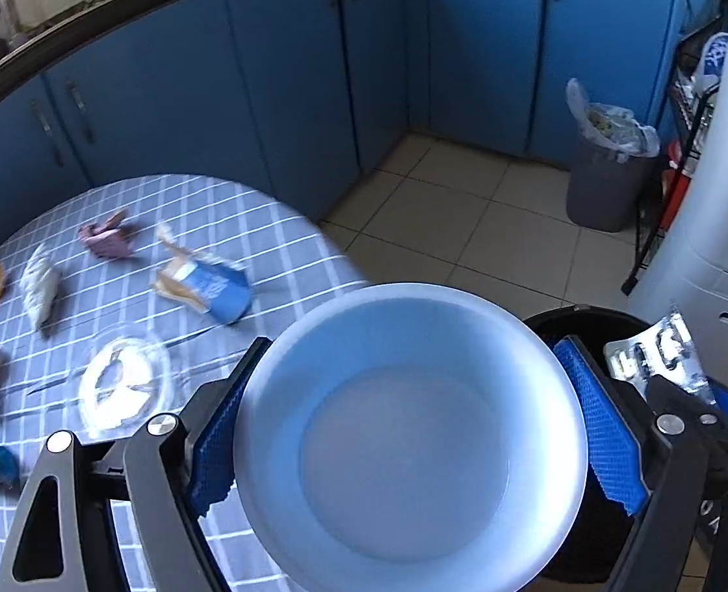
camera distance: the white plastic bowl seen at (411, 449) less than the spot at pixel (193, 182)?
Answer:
yep
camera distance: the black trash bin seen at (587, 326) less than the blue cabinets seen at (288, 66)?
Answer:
yep
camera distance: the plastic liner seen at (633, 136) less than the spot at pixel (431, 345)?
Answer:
nope
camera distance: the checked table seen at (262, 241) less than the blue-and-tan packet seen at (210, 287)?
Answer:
nope
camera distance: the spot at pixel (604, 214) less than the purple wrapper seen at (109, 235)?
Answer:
nope
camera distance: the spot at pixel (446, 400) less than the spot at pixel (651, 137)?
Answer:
yep
